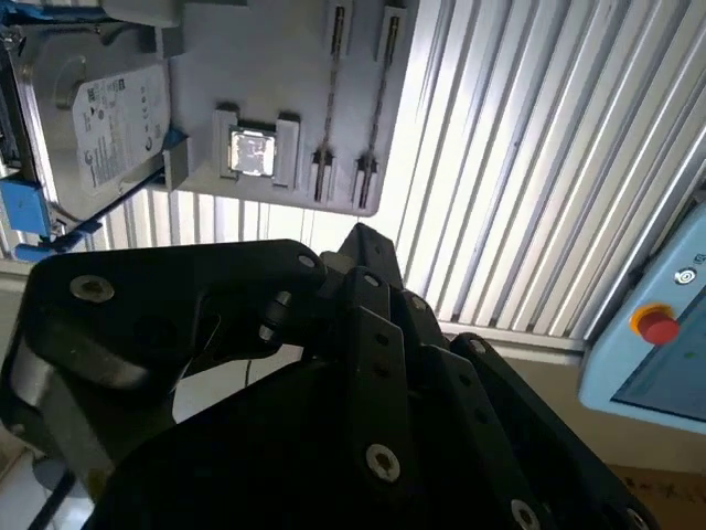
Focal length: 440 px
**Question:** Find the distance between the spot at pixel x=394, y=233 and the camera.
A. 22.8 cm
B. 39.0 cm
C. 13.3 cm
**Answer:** B

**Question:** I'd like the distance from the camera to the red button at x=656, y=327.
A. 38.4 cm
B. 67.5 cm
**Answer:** A

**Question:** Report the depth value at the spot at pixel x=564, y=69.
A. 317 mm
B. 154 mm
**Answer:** A

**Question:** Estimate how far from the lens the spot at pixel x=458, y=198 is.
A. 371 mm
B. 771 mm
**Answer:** A

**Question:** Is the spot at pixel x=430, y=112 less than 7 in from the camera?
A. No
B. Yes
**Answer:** A

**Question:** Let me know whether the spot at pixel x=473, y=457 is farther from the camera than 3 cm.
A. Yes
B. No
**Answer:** A

